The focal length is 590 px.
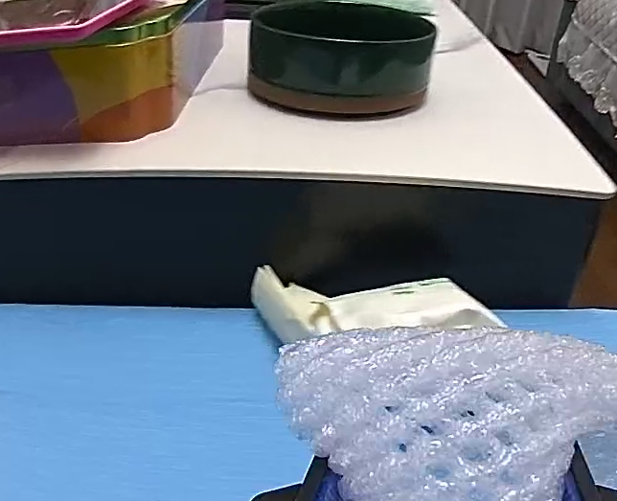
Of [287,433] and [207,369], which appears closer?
[287,433]

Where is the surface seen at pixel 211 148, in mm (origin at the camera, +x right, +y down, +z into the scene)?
(-63, -64, 365)

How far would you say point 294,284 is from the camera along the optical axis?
0.38 metres

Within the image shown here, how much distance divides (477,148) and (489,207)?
52mm

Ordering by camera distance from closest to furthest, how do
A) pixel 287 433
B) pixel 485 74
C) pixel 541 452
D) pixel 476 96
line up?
pixel 541 452 < pixel 287 433 < pixel 476 96 < pixel 485 74

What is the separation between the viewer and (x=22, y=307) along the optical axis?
0.39 m

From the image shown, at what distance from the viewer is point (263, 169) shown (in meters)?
0.34

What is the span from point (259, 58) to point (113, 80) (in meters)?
0.11

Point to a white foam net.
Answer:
[461,448]

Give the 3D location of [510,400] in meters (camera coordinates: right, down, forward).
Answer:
(0.036, 0.028, 0.101)

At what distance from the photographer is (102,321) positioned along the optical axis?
380mm

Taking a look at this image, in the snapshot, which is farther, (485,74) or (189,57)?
(485,74)

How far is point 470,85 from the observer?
49.1cm

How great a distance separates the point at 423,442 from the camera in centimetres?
10.0

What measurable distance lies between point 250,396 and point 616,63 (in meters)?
1.30

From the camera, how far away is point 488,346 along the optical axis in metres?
0.11

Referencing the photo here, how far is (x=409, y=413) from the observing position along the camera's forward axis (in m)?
0.10

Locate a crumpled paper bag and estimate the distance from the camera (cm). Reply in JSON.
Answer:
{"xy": [354, 303], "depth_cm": 29.1}

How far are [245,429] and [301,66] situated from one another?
234mm
